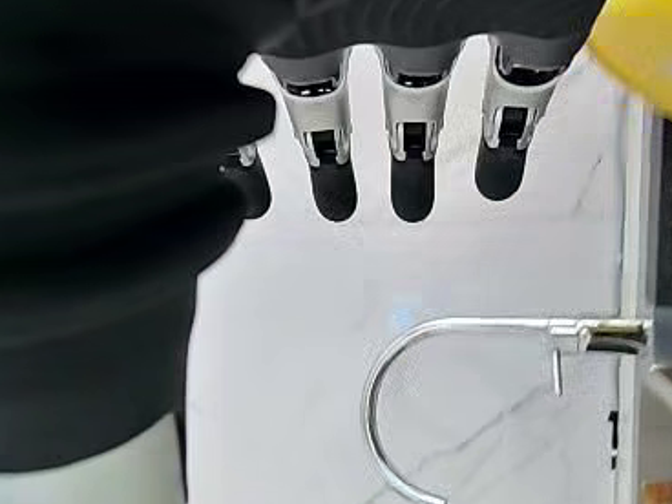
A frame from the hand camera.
Operator: How far do you reckon point (588, 143) is from point (265, 335) in mm? Tell me briefly.
Robot: roughly 500 millimetres
Operator: Less than 1400 millimetres from the camera: is that where point (508, 309) is? (Y/N)
Robot: Y.
Operator: Point (254, 156) to point (293, 391), how far in mm? Tell me briefly.
Robot: Around 687 millimetres.
Operator: Quick check: how far is point (663, 344) from point (508, 309) in mm? Tell me briefly.
Robot: About 215 millimetres.
